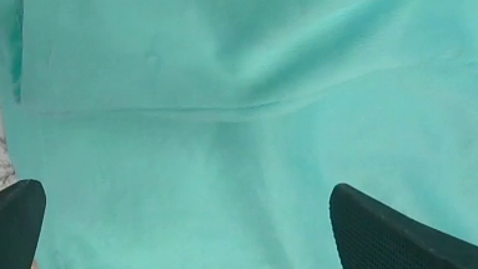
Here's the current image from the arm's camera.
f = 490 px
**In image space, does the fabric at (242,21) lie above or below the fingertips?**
Above.

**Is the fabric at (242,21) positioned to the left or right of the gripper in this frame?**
Right.

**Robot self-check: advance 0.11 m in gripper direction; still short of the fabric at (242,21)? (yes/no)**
No.

